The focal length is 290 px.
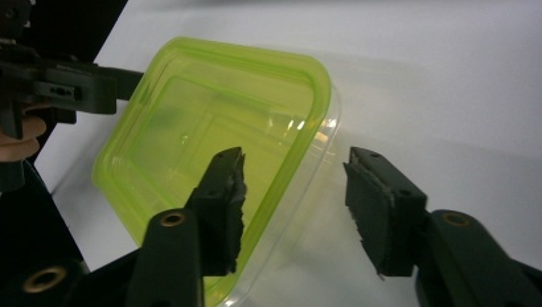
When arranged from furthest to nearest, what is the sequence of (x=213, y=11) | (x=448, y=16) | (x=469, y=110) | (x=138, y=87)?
(x=213, y=11) → (x=138, y=87) → (x=448, y=16) → (x=469, y=110)

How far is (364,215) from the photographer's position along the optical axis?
9.0 cm

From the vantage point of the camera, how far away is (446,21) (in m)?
0.14

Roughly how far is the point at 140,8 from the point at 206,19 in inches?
6.59

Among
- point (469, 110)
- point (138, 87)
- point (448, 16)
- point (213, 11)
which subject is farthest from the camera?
point (213, 11)

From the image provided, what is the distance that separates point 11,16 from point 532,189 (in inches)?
12.67

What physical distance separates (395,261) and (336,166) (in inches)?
2.92

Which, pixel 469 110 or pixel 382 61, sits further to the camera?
pixel 382 61

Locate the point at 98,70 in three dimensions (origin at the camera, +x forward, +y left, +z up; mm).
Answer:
(217, 131, 63)

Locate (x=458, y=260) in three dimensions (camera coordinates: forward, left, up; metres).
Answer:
(0.055, -0.037, -0.021)

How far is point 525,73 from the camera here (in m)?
0.11

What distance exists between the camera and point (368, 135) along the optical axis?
0.14 m

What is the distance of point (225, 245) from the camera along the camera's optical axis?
0.08 m

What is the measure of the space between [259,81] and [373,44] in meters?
0.08

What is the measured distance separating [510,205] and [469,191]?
13 mm

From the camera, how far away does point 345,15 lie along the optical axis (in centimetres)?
17.9

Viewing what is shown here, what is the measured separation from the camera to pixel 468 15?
13.6 cm

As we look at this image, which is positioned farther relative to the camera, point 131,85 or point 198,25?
point 198,25

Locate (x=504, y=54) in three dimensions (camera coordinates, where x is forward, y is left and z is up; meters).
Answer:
(0.121, -0.099, 0.042)

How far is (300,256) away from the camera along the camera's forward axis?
141 millimetres

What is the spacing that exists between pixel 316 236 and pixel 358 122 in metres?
0.06

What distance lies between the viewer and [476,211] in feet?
0.35

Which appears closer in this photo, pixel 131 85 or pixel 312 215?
pixel 312 215
